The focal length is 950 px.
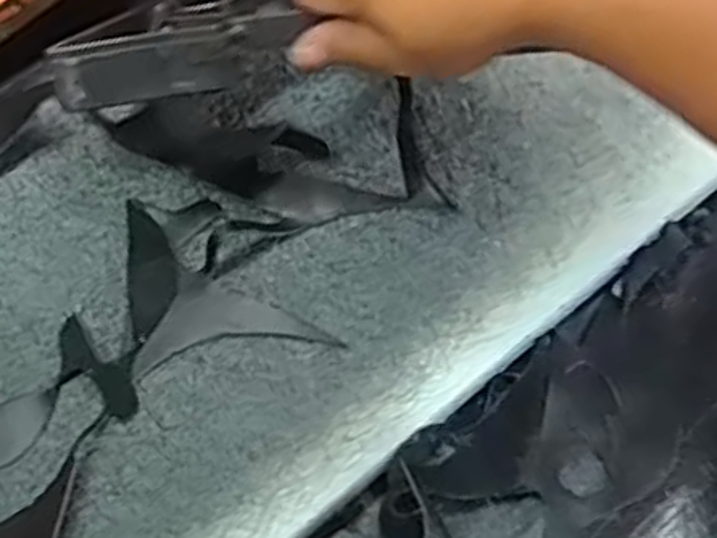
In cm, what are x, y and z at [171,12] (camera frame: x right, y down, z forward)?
(-9.7, -13.1, 49.8)

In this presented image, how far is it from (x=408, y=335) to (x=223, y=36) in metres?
0.18

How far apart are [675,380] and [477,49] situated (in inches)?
8.86

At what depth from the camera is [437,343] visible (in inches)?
20.01

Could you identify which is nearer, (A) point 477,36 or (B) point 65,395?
(A) point 477,36

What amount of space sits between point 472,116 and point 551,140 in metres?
0.05

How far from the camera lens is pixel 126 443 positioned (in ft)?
1.57

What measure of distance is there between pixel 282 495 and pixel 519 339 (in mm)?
152

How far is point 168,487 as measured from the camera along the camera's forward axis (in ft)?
1.54

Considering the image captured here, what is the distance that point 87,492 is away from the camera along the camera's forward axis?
46.5 centimetres

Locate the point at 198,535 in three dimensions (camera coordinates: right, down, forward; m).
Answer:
(-0.080, 0.134, 0.459)

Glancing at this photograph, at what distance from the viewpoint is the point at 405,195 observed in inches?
21.34

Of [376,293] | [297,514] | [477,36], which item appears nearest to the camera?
[477,36]

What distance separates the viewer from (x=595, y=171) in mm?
557

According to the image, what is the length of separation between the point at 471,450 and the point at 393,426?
0.186ft

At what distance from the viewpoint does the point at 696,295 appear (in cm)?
55.6

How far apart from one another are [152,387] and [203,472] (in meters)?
0.05

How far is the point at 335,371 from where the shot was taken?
0.50m

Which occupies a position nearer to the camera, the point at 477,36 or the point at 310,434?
the point at 477,36

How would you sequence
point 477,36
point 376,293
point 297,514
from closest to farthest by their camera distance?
1. point 477,36
2. point 297,514
3. point 376,293

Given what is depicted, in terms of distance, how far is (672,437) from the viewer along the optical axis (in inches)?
20.28

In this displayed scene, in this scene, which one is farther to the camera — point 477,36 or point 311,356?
point 311,356

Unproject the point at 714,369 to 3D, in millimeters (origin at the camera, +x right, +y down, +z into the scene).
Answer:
(191, 56, 529)
